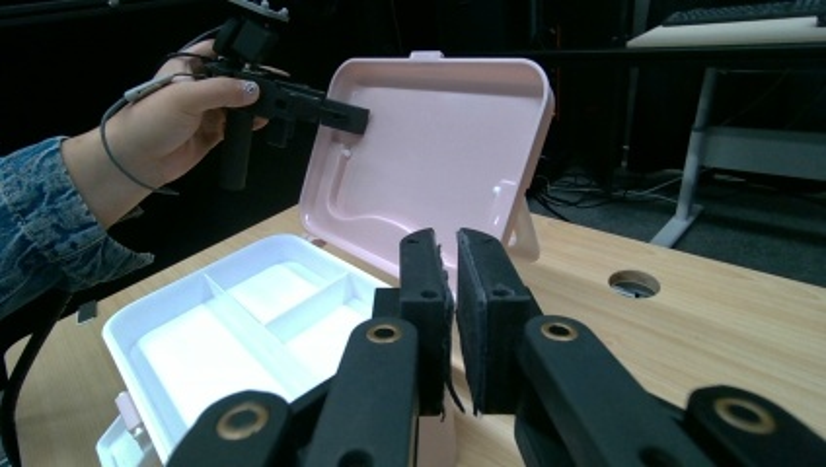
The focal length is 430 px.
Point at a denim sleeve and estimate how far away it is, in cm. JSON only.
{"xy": [61, 253], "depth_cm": 31.2}
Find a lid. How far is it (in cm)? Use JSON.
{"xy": [435, 172], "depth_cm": 32.7}
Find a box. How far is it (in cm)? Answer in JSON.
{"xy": [242, 327], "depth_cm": 30.9}
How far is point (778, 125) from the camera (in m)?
1.607
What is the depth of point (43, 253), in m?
0.307
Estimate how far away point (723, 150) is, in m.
1.474
